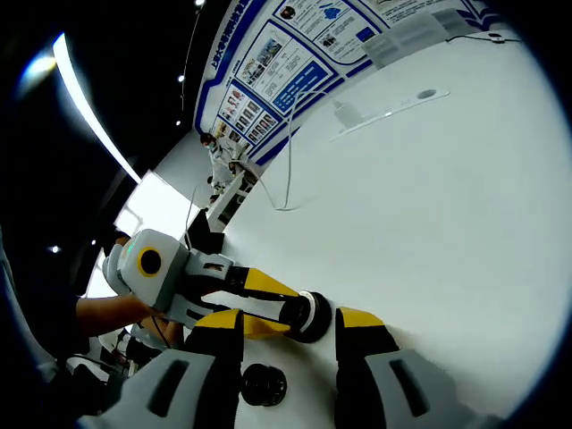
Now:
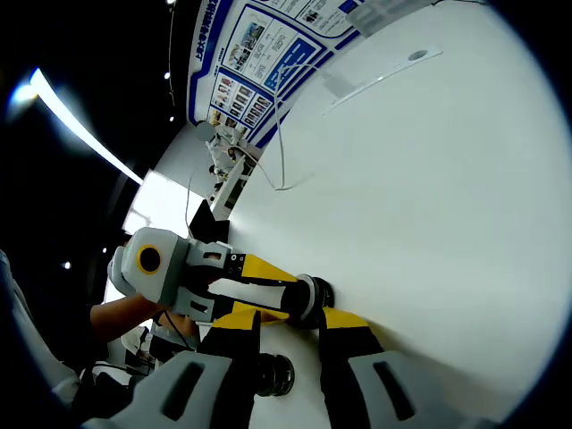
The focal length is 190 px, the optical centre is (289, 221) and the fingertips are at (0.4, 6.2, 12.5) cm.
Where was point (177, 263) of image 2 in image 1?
[175, 270]
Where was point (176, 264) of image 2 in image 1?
[175, 270]
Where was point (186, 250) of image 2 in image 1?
[186, 259]
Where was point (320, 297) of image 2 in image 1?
[320, 312]
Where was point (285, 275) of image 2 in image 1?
[287, 290]
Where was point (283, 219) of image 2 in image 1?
[283, 239]
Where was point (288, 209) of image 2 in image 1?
[289, 230]
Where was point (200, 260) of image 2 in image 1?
[200, 270]
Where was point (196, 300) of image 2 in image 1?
[193, 309]
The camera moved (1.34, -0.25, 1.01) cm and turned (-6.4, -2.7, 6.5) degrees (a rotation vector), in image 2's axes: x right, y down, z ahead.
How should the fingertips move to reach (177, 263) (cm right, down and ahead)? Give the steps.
In image 1: (175, 270)
Lens distortion: too large to triangulate
Estimated depth ≈ 15.6 cm
Right of the camera ≈ -10.8 cm
Down from the camera ≈ 4.0 cm
Offset = (right, down, depth) − fingertips = (-10.8, 4.0, 15.6) − (0.4, 6.2, 12.5) = (-11.2, -2.2, 3.1) cm
Is that point where the fingertips would close? no
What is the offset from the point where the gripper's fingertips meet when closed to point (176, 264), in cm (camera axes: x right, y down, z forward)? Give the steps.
In image 1: (175, 270)
Lens distortion: too large to triangulate
Estimated depth ≈ 15.4 cm
Right of the camera ≈ -10.8 cm
Down from the camera ≈ 4.1 cm
Offset = (right, down, depth) − fingertips = (-10.8, 4.1, 15.4) − (0.4, 6.2, 12.5) = (-11.2, -2.1, 2.9) cm
Is that point where the fingertips would close? no
